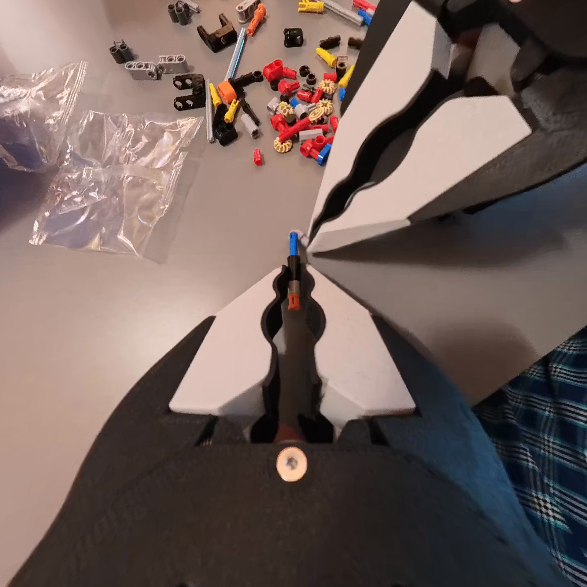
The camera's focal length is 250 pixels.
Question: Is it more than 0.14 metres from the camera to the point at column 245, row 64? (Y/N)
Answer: Y.

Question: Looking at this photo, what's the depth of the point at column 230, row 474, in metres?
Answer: 0.048 metres.

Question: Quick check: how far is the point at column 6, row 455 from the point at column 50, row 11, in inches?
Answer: 14.0 inches.

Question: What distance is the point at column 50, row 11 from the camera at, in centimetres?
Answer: 21.9 centimetres.

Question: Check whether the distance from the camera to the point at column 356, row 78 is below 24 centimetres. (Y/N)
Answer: Y.

